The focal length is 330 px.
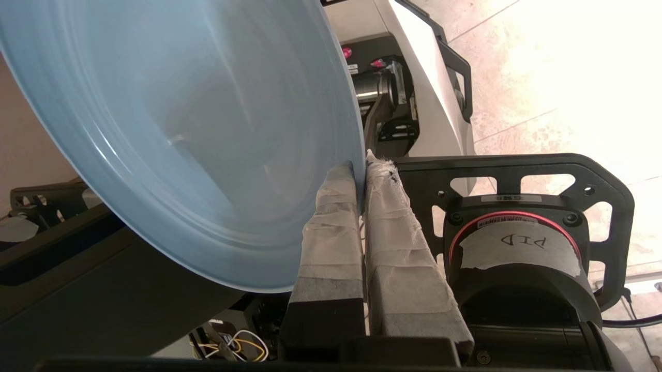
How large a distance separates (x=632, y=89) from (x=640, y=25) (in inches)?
6.37

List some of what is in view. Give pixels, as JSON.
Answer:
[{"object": "plate", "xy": [170, 129]}]

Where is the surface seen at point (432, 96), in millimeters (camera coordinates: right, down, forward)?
(252, -235, 850)

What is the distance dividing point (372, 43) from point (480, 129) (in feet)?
1.615

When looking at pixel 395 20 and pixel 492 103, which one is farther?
pixel 492 103

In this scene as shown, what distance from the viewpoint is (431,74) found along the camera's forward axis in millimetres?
821

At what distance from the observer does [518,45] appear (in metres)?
0.923

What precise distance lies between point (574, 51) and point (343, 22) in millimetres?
631

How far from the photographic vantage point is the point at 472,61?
0.981m

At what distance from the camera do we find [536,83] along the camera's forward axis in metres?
0.958

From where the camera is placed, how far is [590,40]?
866mm

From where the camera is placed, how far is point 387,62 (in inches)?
33.20

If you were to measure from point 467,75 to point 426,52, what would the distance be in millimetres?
119

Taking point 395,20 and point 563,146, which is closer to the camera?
point 395,20

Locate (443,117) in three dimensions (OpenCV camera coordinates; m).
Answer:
(0.288, -0.186, 0.872)

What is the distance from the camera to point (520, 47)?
3.033 feet

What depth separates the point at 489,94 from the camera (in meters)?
1.016
